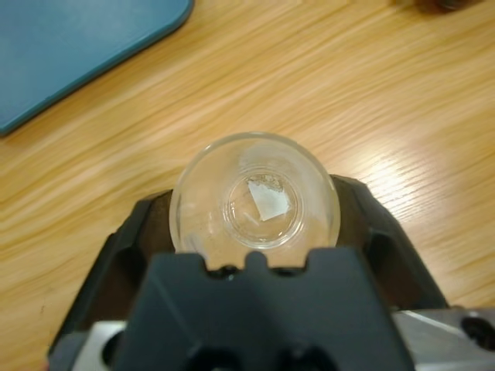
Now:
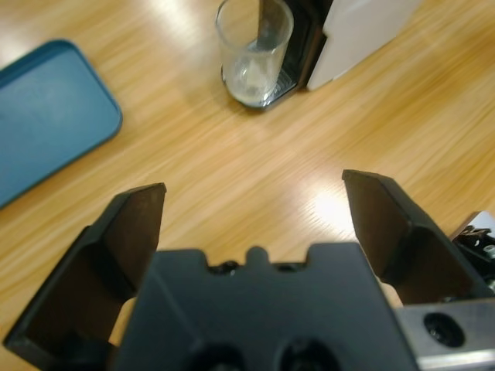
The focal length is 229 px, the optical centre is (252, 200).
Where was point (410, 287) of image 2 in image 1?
on the gripper
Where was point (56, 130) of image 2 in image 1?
[95, 12]
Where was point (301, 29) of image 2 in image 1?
out of view
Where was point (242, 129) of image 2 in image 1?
[402, 40]
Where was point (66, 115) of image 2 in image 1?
out of view
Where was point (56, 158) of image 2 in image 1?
[92, 57]
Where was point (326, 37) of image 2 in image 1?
out of view
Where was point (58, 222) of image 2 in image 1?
[91, 158]
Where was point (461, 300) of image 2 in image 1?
on the gripper
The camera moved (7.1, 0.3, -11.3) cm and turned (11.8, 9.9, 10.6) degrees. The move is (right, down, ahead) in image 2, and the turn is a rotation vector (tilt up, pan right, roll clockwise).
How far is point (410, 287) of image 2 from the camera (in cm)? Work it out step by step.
Match in image 1: it moves with the camera, so can't triangulate
Estimated depth ≈ 8.0 cm
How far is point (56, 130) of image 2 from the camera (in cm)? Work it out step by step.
Match in image 1: (95, 12)
Lens distortion: too large to triangulate
Estimated depth ≈ 29.3 cm
